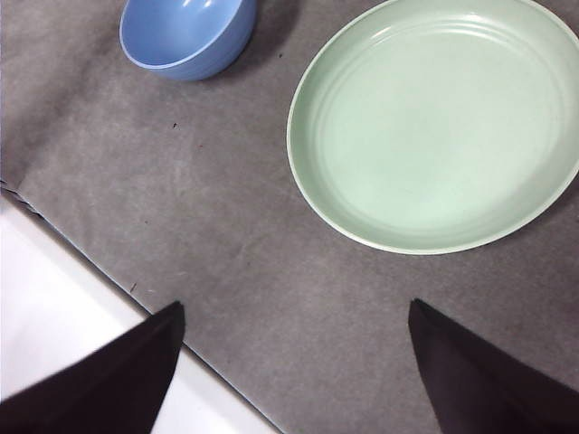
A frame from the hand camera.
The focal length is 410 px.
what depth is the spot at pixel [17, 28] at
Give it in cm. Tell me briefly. About 56.1 cm from the camera.
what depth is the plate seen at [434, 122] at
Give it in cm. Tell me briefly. About 30.0 cm from the camera.
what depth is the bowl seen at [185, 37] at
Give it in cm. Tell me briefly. About 42.1 cm from the camera.
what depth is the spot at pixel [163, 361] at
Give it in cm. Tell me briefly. About 10.6 cm from the camera.
